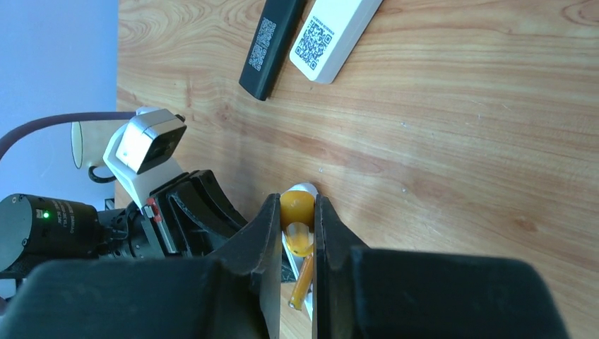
Relative to the camera, the spot at (x=106, y=219) sits at a depth of 272 mm.
Of the two, the spot at (x=524, y=41) and the spot at (x=189, y=207), the farther is the spot at (x=189, y=207).
In the comparison between the spot at (x=395, y=187) and the spot at (x=236, y=100), the closer to the camera is the spot at (x=395, y=187).
